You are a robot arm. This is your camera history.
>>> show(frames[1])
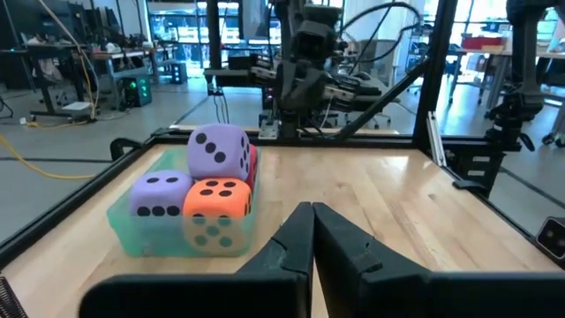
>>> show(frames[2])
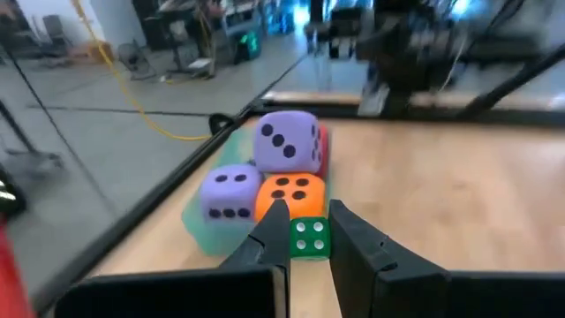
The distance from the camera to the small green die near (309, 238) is 0.09 m.
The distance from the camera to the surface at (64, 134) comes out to 2.99 m.
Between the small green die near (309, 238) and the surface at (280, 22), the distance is 5.63 m.
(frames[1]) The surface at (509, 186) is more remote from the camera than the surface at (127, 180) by 1.86 m.
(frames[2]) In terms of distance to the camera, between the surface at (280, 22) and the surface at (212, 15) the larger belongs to the surface at (280, 22).
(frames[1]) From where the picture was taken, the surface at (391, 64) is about 3.32 m away.
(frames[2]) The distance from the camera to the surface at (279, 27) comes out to 5.16 m.
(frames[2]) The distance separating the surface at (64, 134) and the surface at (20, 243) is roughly 1.74 m.
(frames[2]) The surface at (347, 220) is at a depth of 0.09 m.
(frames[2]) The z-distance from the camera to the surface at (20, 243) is 1.65 m.
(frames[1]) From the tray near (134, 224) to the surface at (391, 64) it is 3.51 m.
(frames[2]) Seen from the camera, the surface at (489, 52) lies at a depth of 0.81 m.
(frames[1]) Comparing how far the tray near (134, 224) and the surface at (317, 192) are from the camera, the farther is the surface at (317, 192).
